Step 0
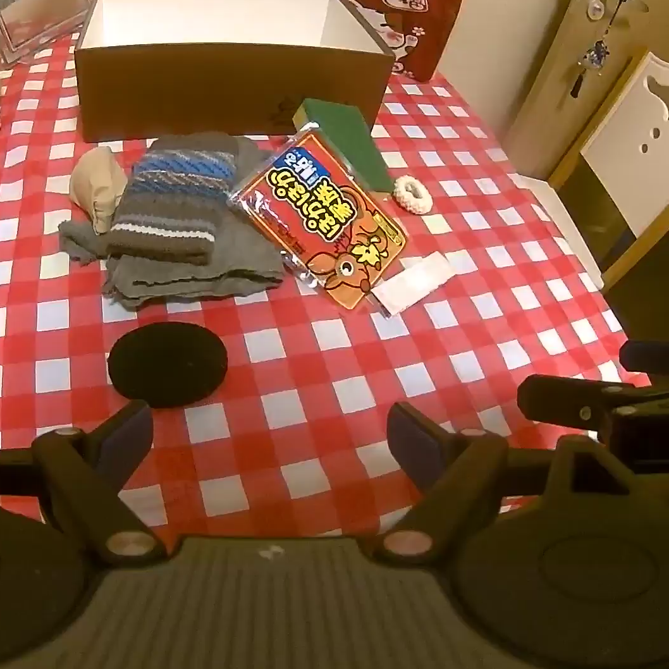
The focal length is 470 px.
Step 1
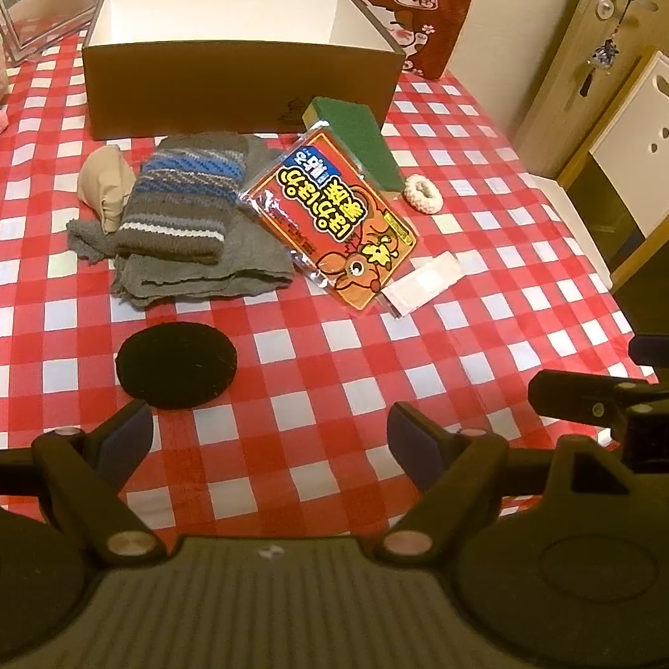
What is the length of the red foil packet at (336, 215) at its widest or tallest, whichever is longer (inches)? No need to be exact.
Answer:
About 6 inches, I think.
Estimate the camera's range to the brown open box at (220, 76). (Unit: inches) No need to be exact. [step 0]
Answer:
Around 18 inches.
